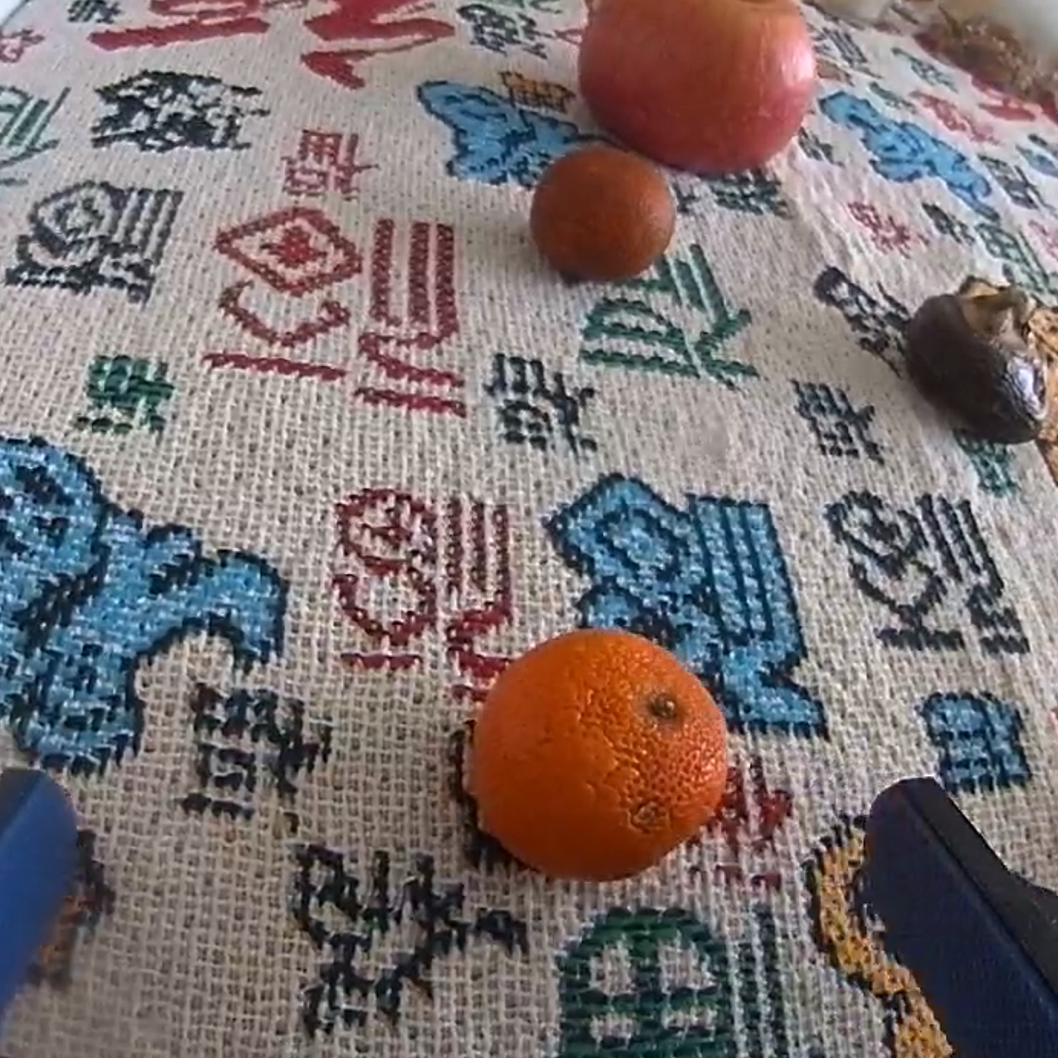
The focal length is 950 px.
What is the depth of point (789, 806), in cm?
13.6
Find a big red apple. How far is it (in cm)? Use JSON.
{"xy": [697, 55], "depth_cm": 22.5}
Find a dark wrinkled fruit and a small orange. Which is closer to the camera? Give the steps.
Dark wrinkled fruit: pixel (969, 359), depth ~ 19.6 cm
Small orange: pixel (596, 740), depth ~ 11.0 cm
Depths: 11.0 < 19.6
Answer: small orange
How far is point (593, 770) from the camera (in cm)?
10.9
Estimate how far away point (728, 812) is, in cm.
13.4
